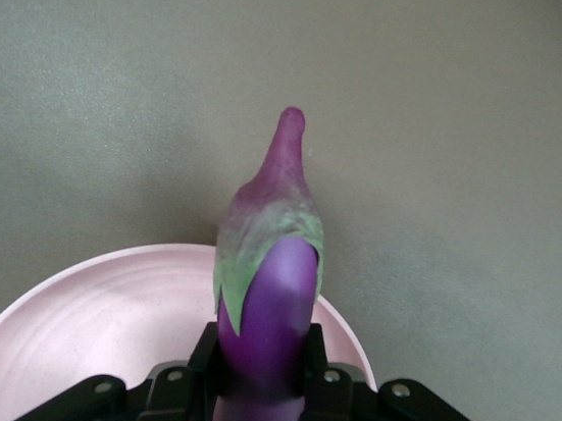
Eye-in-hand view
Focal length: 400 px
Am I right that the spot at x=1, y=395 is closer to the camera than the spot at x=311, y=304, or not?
no
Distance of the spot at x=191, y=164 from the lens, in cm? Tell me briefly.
The depth is 19.7 cm.
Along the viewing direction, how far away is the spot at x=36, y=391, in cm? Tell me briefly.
18.3 cm from the camera.
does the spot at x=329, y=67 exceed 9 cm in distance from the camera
yes
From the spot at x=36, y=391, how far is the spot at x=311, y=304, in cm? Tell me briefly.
My estimate is 14.2 cm.
